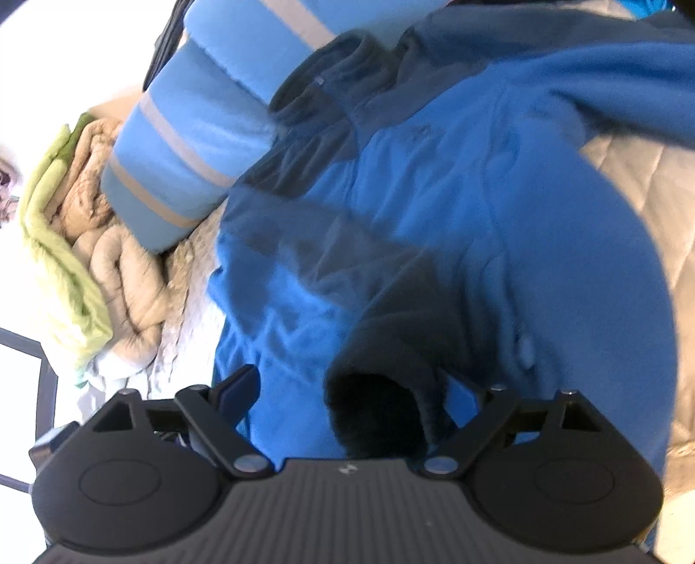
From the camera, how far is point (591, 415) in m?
0.066

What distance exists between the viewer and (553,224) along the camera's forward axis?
0.147m

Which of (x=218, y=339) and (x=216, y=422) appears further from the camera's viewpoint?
(x=218, y=339)

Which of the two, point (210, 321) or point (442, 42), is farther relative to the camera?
point (210, 321)

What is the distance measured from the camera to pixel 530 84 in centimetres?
19.8

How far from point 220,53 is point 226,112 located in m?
0.123

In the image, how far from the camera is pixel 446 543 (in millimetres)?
36

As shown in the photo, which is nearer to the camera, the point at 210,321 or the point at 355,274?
the point at 355,274

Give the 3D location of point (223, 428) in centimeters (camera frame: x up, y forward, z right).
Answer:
(-3.2, 6.9, -3.0)

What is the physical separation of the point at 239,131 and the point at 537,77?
0.528 metres

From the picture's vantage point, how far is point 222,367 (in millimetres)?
422

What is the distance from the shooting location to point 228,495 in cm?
4.7

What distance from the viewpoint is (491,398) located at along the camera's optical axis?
8.9 centimetres

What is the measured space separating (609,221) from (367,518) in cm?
17.5

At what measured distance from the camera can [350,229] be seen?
1.011ft

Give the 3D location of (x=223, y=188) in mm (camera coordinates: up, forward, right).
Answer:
(249, 691, -290)

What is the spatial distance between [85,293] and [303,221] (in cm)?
69.1

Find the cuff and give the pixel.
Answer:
(378, 408)
